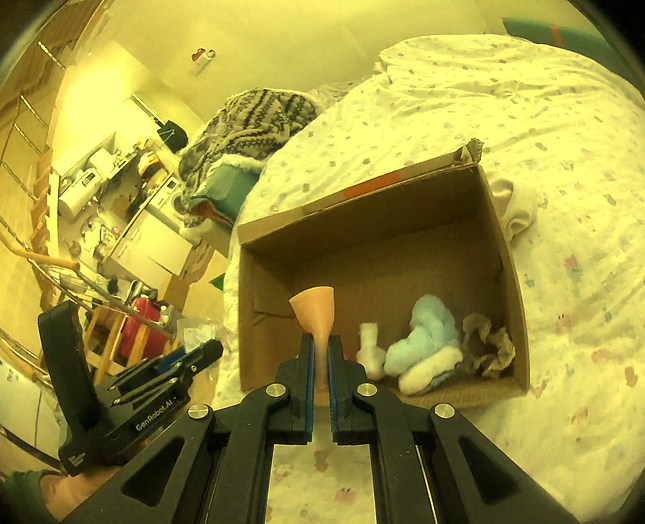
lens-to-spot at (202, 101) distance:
127.3 cm
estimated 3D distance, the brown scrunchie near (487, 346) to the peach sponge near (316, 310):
19.3 cm
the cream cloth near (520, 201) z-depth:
20.5 cm
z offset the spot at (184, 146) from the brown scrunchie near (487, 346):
229.3 cm
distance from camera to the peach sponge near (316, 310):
12.9 cm
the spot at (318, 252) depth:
33.2 cm
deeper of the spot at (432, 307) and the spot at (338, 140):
the spot at (338, 140)
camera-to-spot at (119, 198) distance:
217.5 cm
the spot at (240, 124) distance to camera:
73.0 cm
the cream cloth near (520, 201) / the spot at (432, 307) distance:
17.0 cm
